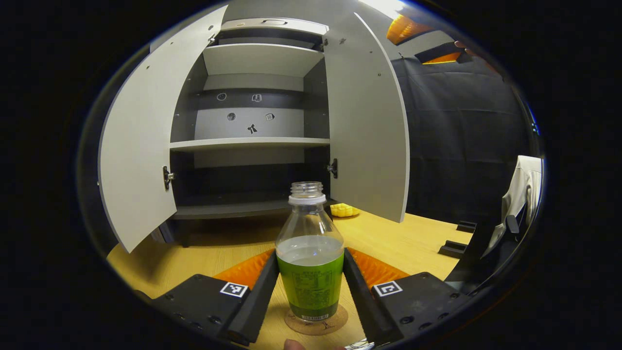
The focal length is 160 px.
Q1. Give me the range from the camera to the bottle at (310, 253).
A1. about 106 mm

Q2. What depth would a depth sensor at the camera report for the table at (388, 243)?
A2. about 369 mm

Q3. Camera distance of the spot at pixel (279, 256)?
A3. about 113 mm

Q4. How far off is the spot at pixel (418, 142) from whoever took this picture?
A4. about 989 mm

